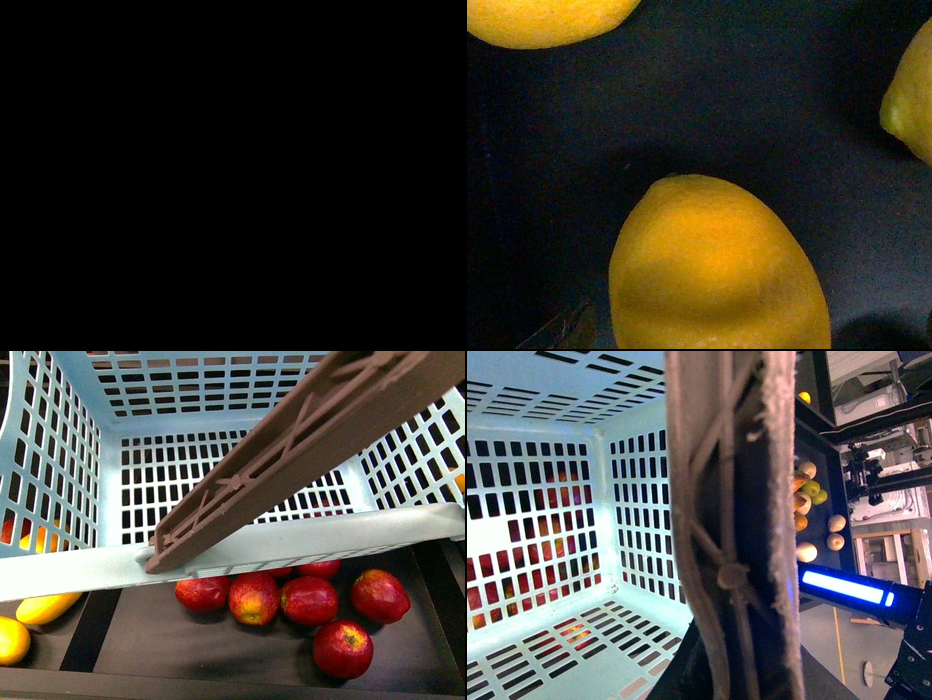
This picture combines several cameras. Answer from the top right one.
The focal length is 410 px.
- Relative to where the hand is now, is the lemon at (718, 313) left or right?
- Left, no doubt.
